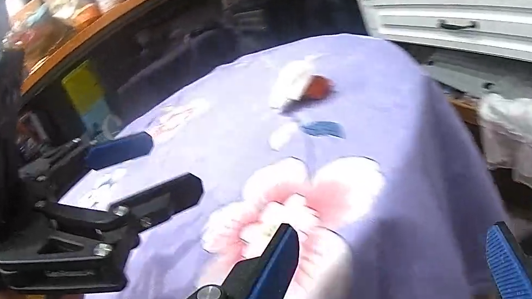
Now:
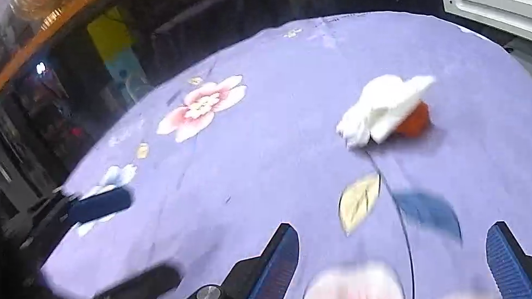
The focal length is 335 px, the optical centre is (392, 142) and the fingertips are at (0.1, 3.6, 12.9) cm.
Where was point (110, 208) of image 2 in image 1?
[120, 152]
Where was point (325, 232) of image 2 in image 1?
[261, 156]
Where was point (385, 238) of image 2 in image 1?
[298, 147]
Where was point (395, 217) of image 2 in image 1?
[303, 136]
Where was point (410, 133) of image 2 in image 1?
[316, 96]
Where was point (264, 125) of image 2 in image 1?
[222, 118]
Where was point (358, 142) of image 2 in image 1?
[283, 108]
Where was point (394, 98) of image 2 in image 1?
[300, 71]
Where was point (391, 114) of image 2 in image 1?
[300, 82]
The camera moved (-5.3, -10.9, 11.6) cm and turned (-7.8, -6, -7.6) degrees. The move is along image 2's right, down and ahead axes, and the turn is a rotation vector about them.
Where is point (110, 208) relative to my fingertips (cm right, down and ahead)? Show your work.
Same point in image 1: (120, 152)
Lens distortion: too large to triangulate
Estimated depth ≈ 16.9 cm
Right of the camera ≈ -19.8 cm
Down from the camera ≈ 4.6 cm
Offset = (right, down, depth) - fingertips = (-19.8, 4.6, 16.9) - (0.1, 3.6, 12.9) = (-19.9, 1.0, 4.0) cm
Between the fingers? no
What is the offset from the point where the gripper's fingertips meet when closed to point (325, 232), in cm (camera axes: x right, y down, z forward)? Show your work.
Same point in image 1: (261, 156)
Lens distortion: small
Corrected for the turn = (261, 156) rotated by (7.8, 6, 7.6) degrees = (302, 96)
Disparity in y = 96 - 232 = -136 px
Pixels from centre = 96 - 142 = -46 px
Depth = (focal length · move down - pixels from centre · move ahead) / disparity = (335 · (-10.9) - (-46) · 11.6) / (-136) = (-3651.5 - (-533.6)) / (-136) = -3117.9 / (-136) = 22.9 cm
Right of the camera ≈ -4.8 cm
Down from the camera ≈ 6.4 cm
Offset = (right, down, depth) - fingertips = (-4.8, 6.4, 22.9) - (0.1, 3.6, 12.9) = (-4.9, 2.8, 10.0) cm
Between the fingers? no
